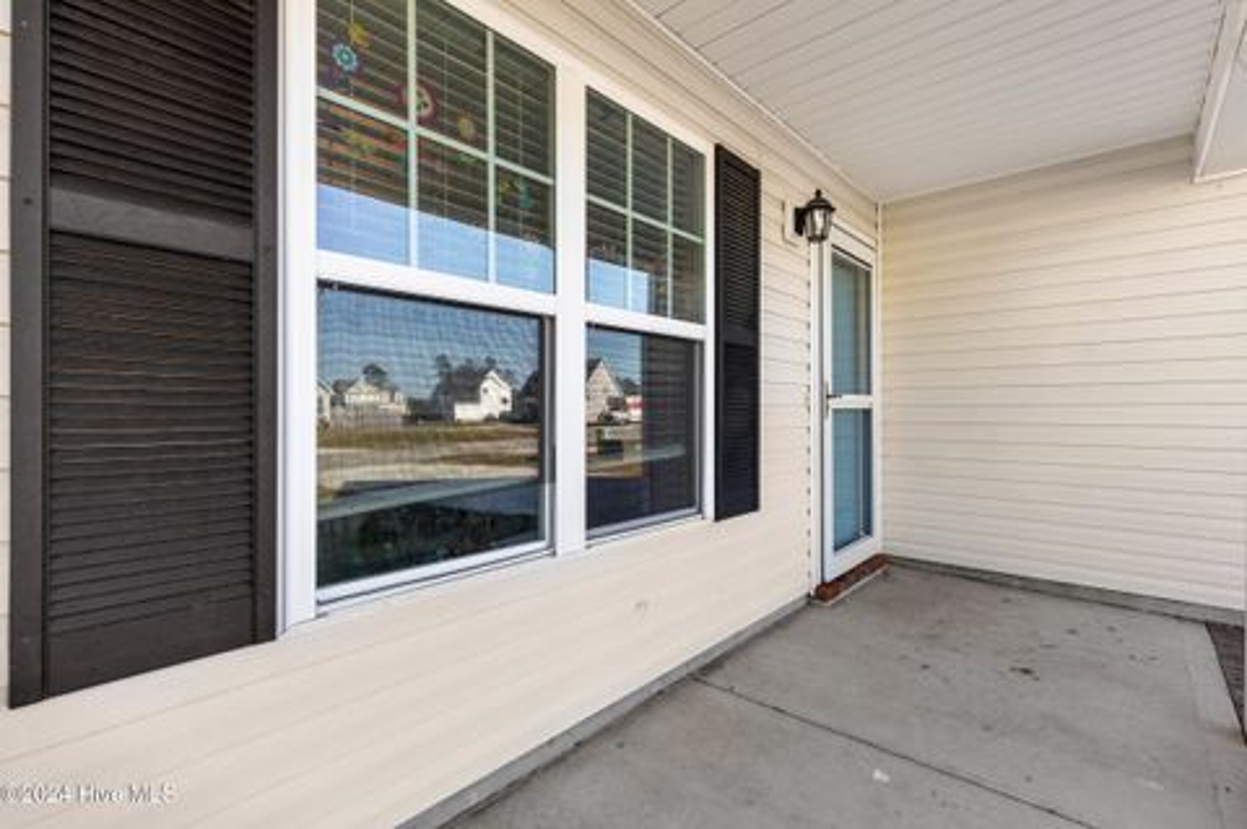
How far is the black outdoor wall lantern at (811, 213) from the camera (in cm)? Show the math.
Opposite edges: (816, 189), (815, 242)
Real span ≈ 30.7 cm
Apparent span = √((816 - 815)² + (242 - 189)²) = 53 px
Focal length ≈ 590 px
Depth = focal length × real span / apparent span = 590 × 30.7 / 53 = 341.8 cm
